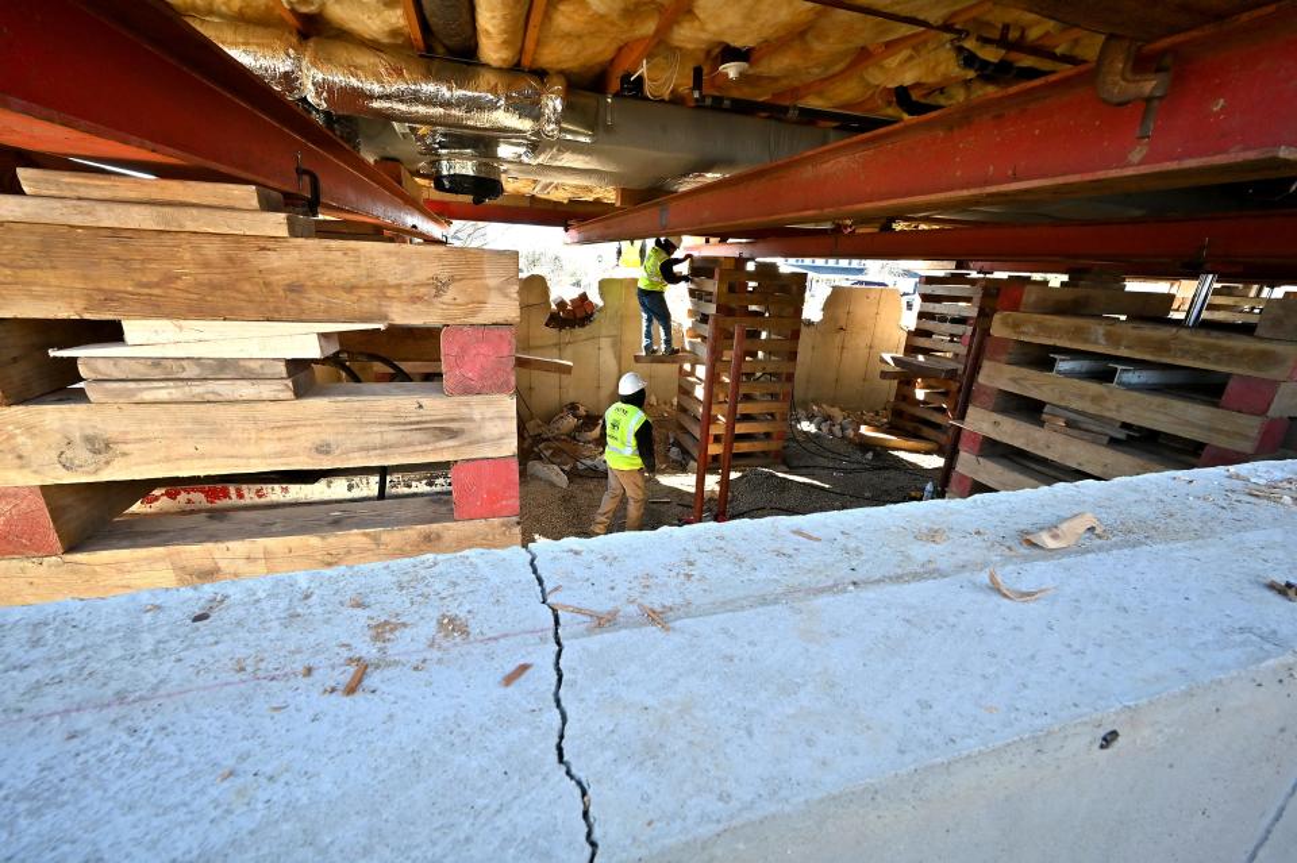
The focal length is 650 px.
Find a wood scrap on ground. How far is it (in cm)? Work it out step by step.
Position in the image: (1066, 532)
Opposite edges: (1024, 542), (1101, 524)
Size in pixels = sqrt((1101 - 1024)**2 + (542 - 524)**2) = 79 px
True size ~ 9.0 cm
Distance = focal length * true size / size in pixels = 650 * 9.0 / 79 = 74.1 cm
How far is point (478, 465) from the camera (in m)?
0.921
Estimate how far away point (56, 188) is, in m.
0.764
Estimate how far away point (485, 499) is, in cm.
93.3
